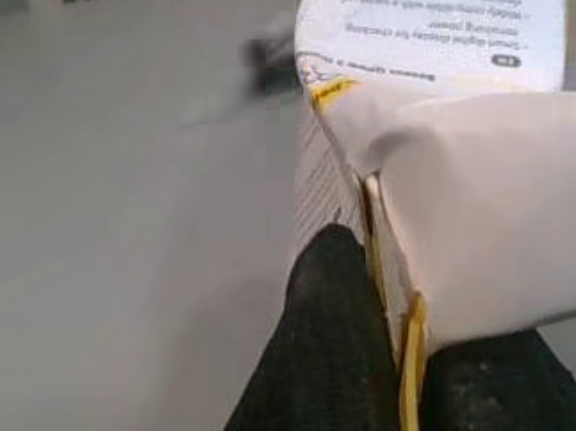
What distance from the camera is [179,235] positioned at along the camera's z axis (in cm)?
33.2

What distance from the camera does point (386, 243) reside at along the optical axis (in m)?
0.074

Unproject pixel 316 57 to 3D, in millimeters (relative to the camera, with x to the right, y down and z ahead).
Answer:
(4, -24, 110)

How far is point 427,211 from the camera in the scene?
6.9 centimetres

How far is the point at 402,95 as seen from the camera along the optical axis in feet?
0.318

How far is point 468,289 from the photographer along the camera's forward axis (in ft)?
0.211

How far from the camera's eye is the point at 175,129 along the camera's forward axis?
0.441 meters

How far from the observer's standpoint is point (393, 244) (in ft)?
0.236

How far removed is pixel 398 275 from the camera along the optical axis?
0.070m

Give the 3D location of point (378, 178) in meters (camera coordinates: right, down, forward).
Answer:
(0.010, -0.004, 0.080)

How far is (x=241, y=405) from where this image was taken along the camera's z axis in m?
0.066

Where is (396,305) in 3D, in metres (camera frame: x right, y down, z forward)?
(0.010, 0.009, 0.069)
